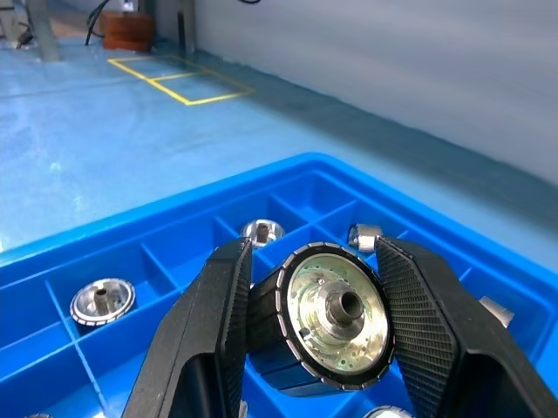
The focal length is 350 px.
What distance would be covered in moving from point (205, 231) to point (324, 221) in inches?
3.42

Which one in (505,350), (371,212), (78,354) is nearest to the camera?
(505,350)

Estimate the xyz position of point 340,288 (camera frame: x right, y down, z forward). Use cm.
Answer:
(1.5, 1.9, 8.1)

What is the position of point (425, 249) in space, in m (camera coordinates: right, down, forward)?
(0.036, 0.010, 0.084)

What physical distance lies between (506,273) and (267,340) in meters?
0.19

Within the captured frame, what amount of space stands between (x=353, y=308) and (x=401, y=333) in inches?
0.50

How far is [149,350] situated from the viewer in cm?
6.0

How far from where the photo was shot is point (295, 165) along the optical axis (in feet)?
0.94

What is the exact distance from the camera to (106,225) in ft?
0.68

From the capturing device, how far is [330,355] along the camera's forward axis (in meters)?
0.08

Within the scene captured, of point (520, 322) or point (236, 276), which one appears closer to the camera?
point (236, 276)

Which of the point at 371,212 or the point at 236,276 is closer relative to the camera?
the point at 236,276

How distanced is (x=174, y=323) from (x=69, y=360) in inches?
5.62

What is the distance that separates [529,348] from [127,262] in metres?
0.24

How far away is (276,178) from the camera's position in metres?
0.28

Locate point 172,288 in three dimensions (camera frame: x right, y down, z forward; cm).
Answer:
(-6.1, 4.7, 20.2)

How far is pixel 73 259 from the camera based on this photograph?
198 mm

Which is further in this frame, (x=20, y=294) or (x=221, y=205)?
(x=221, y=205)

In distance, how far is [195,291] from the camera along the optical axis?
0.231ft

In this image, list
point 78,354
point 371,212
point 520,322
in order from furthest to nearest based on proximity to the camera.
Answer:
point 371,212
point 520,322
point 78,354

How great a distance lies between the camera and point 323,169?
301mm

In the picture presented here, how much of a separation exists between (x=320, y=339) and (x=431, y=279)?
0.03 metres

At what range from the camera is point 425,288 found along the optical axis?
71mm
